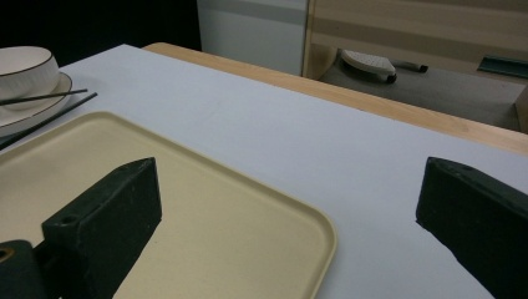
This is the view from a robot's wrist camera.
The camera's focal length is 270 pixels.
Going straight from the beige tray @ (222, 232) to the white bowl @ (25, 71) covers 0.343 m.
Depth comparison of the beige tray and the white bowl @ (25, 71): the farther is the white bowl.
